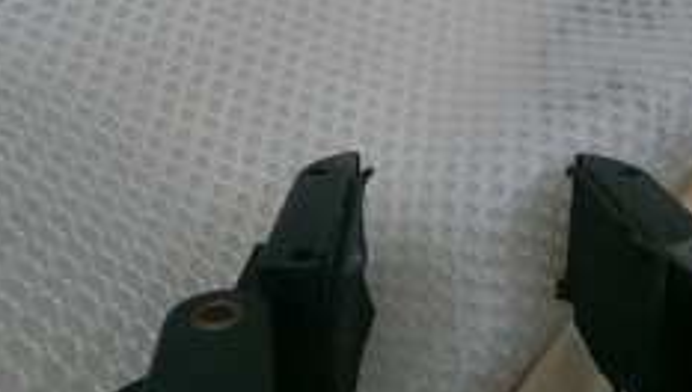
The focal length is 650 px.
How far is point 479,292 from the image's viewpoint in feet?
0.394

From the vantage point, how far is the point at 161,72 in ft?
0.521

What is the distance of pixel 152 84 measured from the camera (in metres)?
0.157

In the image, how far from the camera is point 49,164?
13.9 cm

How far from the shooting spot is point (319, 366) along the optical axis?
2.90 inches

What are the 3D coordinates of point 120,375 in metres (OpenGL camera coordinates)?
(-0.032, -0.026, -0.099)

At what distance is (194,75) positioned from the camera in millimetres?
160

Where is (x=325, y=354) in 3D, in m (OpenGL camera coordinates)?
(-0.002, -0.018, -0.073)

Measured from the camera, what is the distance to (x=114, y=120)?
0.494ft

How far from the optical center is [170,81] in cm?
15.8

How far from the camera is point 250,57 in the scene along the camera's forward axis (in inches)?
6.49

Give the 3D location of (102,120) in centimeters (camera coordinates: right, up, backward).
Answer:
(-5.4, 1.7, -15.0)
